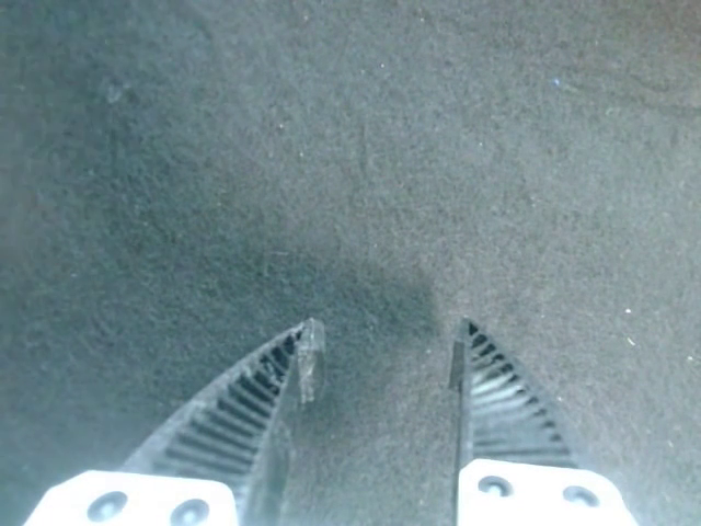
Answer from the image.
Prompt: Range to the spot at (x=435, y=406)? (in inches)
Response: 5.2 inches

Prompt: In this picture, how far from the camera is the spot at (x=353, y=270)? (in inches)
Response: 5.3 inches

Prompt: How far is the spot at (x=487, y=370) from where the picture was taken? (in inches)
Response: 4.1 inches

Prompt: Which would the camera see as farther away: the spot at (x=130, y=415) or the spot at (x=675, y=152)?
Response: the spot at (x=675, y=152)

